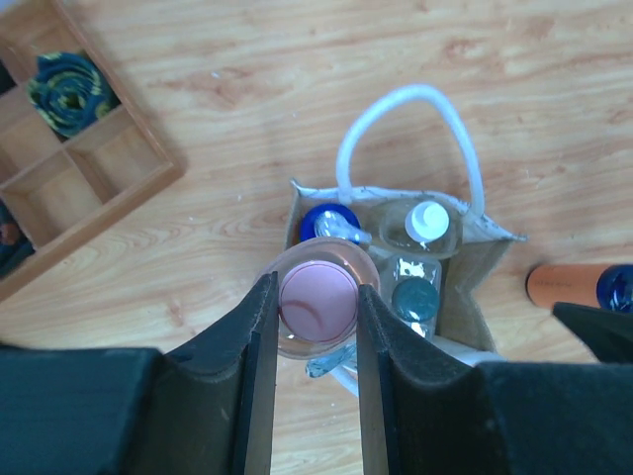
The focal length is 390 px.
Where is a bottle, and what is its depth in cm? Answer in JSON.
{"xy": [422, 225], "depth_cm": 29.8}
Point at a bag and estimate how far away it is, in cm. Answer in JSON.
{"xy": [462, 326], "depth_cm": 36.1}
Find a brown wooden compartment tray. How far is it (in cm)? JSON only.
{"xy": [66, 190], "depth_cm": 46.7}
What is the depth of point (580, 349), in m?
0.483
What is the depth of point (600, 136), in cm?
50.4
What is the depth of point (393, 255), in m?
0.328
